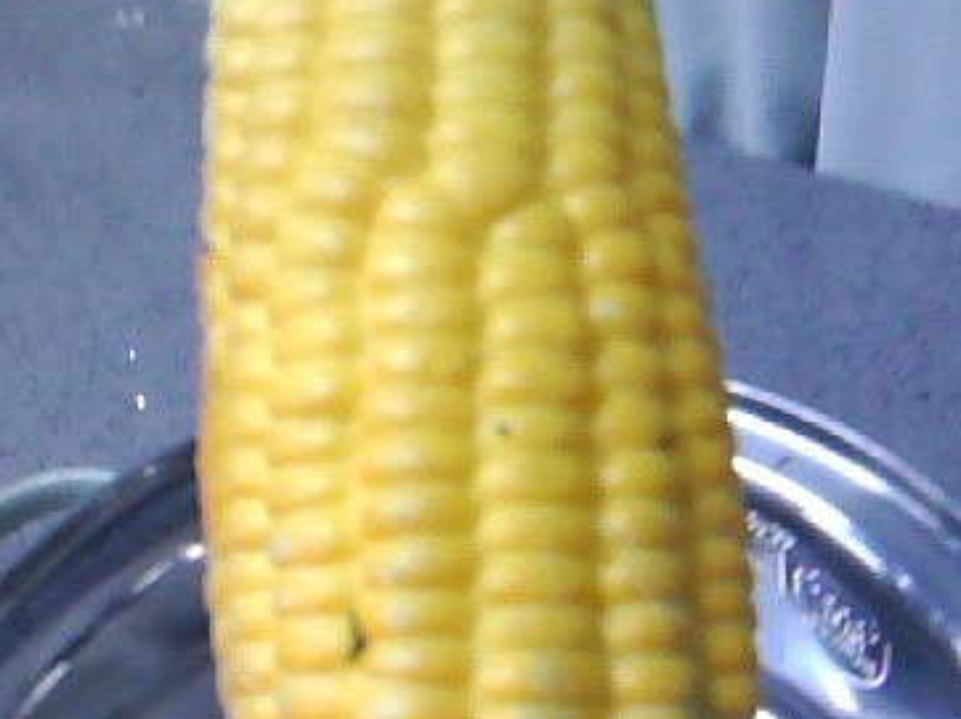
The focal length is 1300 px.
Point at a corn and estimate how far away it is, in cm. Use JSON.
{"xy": [481, 587], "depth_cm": 8.5}
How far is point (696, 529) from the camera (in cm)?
9.2
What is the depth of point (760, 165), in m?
0.578
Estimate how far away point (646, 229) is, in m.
0.094
